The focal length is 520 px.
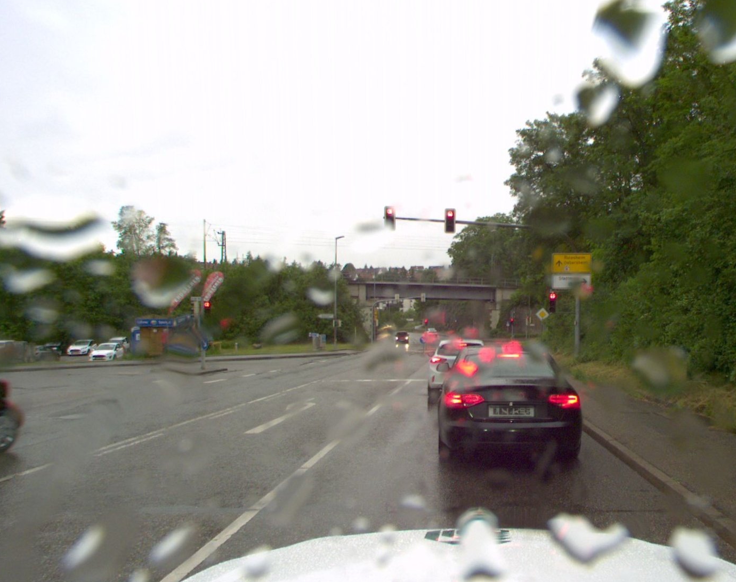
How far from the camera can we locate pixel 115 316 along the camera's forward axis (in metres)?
66.6

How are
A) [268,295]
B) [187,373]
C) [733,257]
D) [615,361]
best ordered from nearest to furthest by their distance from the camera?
1. [733,257]
2. [615,361]
3. [187,373]
4. [268,295]

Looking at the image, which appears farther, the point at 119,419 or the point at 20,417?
the point at 119,419

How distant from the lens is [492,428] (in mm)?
5475

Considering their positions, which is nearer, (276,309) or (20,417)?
(20,417)

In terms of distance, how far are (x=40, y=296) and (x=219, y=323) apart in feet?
55.4

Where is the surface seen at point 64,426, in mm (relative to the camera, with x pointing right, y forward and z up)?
(-4684, 9082, -2168)

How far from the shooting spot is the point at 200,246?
82.3 feet

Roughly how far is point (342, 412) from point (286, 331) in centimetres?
5362

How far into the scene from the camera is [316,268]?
7117 centimetres

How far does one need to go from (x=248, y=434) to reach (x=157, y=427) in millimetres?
2048

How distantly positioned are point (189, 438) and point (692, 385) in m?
9.56

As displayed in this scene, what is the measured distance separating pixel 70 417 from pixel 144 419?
5.21 ft

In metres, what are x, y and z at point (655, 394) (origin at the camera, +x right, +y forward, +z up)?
(6.57, 10.69, -2.31)

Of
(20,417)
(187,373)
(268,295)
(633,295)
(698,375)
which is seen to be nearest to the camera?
(20,417)

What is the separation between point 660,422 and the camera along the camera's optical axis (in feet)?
25.0

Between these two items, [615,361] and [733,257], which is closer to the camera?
[733,257]

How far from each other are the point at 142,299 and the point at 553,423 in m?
64.3

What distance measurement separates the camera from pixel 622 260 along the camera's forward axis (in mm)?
22024

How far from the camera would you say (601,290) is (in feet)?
72.4

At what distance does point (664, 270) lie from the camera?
12341 mm

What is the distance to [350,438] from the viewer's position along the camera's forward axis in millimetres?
7609

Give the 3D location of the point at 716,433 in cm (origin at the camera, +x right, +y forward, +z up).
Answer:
(518, 676, -208)
